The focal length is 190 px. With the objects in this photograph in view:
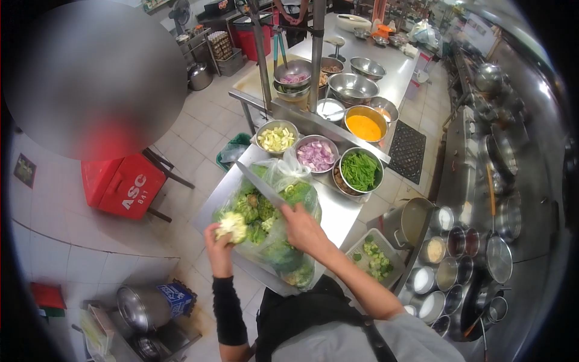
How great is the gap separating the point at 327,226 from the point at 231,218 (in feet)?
1.25

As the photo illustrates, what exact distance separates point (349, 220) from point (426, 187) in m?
1.66

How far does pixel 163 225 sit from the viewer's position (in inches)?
62.91

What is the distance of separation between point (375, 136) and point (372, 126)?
6.7 cm

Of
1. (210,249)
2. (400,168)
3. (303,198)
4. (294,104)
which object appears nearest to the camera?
(210,249)

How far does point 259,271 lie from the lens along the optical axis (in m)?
0.58

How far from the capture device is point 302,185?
0.56 metres

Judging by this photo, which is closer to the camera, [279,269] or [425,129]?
[279,269]

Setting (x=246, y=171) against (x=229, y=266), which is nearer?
(x=229, y=266)

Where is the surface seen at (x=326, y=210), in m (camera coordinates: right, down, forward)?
(0.122, 0.099, 0.717)

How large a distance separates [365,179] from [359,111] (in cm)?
32.8

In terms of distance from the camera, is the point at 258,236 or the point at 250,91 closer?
the point at 258,236

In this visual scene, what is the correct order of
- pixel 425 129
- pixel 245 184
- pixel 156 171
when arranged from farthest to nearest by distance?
pixel 425 129 > pixel 156 171 > pixel 245 184

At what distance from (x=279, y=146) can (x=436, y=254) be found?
867 millimetres

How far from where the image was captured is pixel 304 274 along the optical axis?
0.53m

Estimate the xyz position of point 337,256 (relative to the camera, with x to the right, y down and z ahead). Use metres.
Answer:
(0.094, 0.157, 0.386)

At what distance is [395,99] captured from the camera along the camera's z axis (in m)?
1.00

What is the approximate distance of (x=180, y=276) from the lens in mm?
1441

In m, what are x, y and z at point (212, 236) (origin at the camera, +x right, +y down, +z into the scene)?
(-0.211, 0.132, 0.432)

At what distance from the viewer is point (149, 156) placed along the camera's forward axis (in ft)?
3.62

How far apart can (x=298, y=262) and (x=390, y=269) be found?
35.11 inches

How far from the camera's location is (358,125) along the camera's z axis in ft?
2.63

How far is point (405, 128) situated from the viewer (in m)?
1.99
